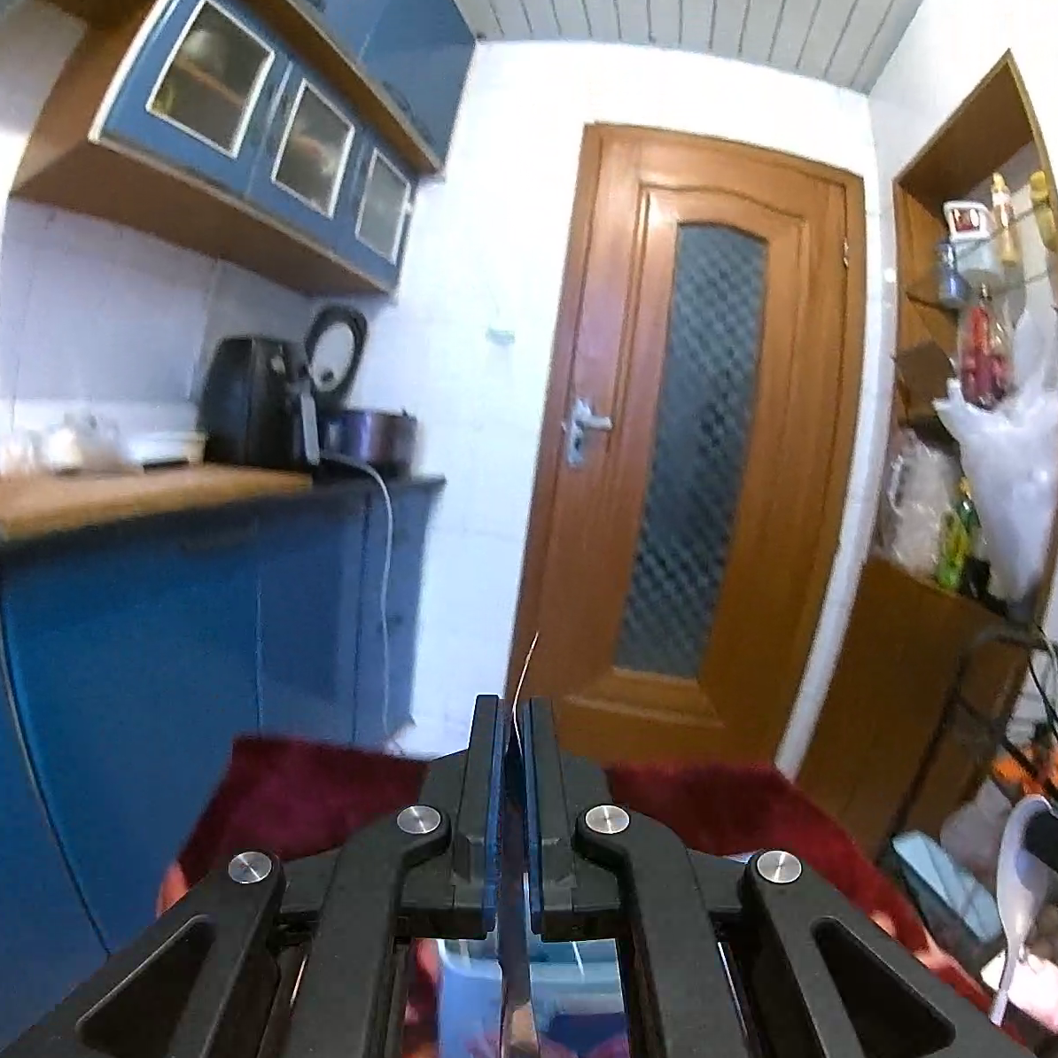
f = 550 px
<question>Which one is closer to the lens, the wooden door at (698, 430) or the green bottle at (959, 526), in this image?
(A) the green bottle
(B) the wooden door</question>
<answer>(A)</answer>
